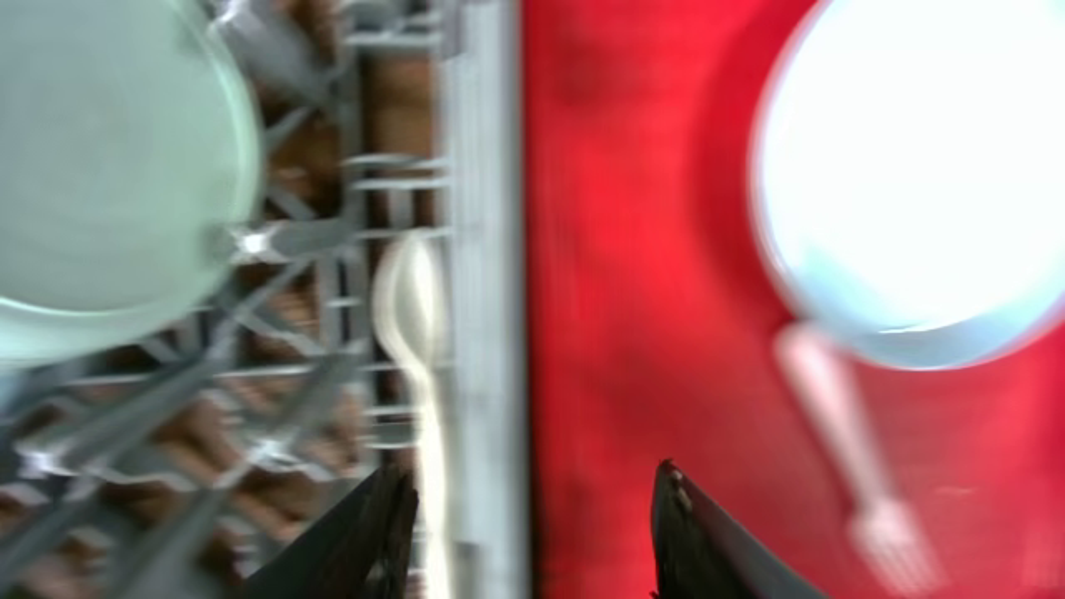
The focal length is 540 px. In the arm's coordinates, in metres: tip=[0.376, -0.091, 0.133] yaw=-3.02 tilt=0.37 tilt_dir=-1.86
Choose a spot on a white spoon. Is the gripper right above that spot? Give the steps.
White spoon: pixel (413, 308)
Going straight down, the gripper lands at: (482, 340)
Gap right in the image ≈ -0.028 m
Gap up in the image ≈ 0.015 m
Image right, in the arm's axes = (cos(yaw), sin(yaw)) = (cos(-3.02), sin(-3.02)) = (-0.993, -0.121)
Image up, in the arm's axes = (-sin(yaw), cos(yaw)) = (0.121, -0.993)
Move = gap right * image right + gap up * image up = -0.028 * (-0.993, -0.121) + 0.015 * (0.121, -0.993) = (0.030, -0.012) m
Goal = tip + move = (0.376, -0.091) + (0.030, -0.012) = (0.406, -0.103) m
Length of the move = sqrt(0.030^2 + (-0.012)^2) = 0.032 m
Lined up (within 0.02 m)? 0.032 >= 0.02, so no
